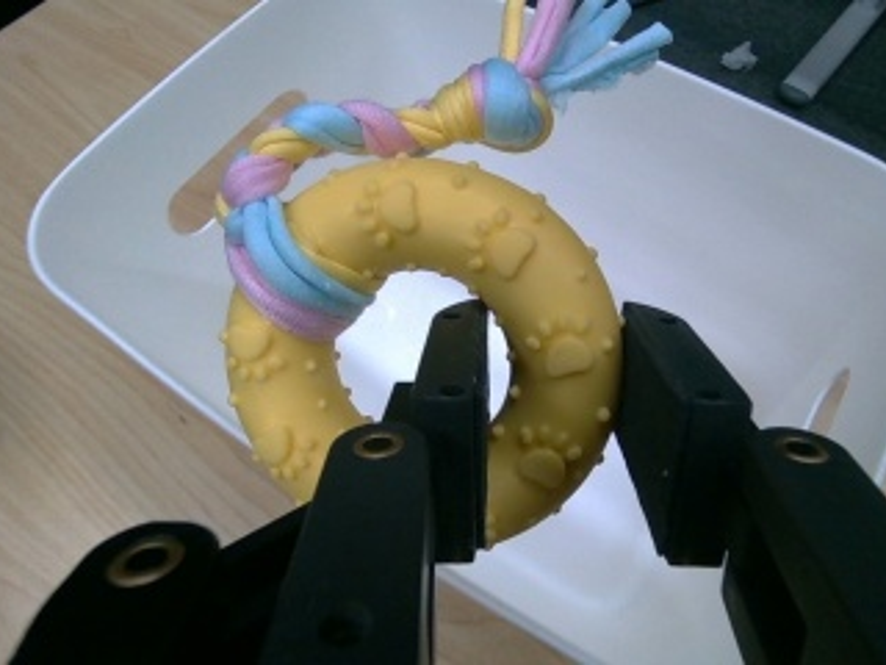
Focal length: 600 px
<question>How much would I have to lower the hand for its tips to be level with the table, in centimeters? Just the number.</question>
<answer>19.8</answer>
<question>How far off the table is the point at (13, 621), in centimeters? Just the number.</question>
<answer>0.0</answer>
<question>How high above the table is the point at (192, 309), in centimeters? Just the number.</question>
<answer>6.9</answer>
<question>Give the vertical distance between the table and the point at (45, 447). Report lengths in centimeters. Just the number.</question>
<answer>0.0</answer>
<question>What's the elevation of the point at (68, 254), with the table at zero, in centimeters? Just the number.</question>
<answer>13.5</answer>
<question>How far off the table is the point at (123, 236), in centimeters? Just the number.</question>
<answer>11.7</answer>
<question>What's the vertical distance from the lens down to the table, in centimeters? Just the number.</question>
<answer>30.3</answer>
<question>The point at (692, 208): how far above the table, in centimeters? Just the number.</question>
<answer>8.6</answer>
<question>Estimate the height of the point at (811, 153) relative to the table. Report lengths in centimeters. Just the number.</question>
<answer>14.0</answer>
